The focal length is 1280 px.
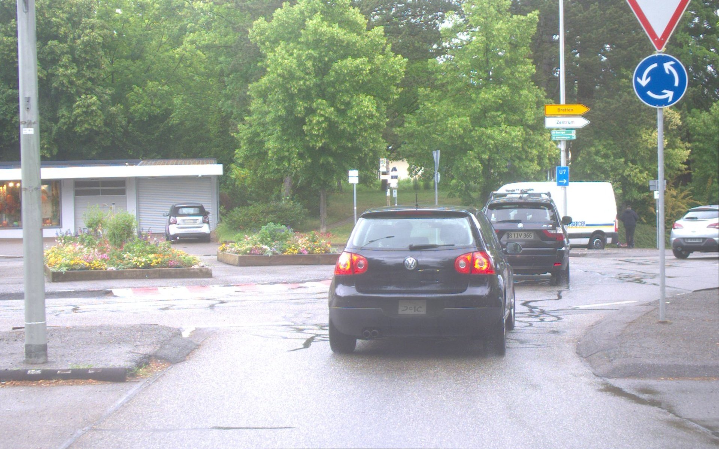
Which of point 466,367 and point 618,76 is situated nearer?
point 466,367

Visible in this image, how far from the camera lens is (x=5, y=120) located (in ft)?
227

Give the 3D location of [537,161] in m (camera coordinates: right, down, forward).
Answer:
(7.24, -2.32, 51.62)

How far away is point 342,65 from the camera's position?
50.0m

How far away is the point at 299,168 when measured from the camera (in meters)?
50.9

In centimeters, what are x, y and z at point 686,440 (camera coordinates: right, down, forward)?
(211, 141, 824)

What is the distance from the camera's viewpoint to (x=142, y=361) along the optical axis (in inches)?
458

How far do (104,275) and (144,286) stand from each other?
1.92 m

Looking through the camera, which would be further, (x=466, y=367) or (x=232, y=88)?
(x=232, y=88)

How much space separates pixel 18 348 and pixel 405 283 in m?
3.77

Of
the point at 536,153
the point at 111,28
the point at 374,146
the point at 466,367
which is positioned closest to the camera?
the point at 466,367

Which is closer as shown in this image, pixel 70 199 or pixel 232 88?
pixel 70 199

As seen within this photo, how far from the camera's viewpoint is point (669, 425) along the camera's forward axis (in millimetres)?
8707

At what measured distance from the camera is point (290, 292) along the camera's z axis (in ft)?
71.0

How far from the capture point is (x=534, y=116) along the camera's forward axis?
2045 inches

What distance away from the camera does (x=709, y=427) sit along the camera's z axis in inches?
339

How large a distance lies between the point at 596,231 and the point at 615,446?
36204 millimetres

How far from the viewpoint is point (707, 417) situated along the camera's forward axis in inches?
356

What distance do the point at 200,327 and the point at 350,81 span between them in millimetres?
33263

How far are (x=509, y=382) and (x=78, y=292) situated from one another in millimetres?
12945

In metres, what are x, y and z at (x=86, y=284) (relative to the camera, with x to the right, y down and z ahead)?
(-4.88, 1.15, 23.14)

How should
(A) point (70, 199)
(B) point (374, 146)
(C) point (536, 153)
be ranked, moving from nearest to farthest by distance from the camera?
(B) point (374, 146) < (C) point (536, 153) < (A) point (70, 199)

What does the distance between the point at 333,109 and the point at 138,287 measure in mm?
25484
